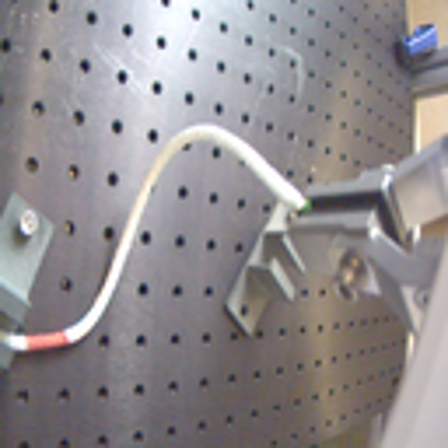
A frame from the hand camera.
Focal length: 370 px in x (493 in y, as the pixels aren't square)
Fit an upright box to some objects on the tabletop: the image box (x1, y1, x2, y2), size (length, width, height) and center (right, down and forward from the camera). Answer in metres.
- gray metal bracket: [228, 203, 304, 336]; [0.078, 0.035, 0.029]; [0.038, 0.026, 0.274] m

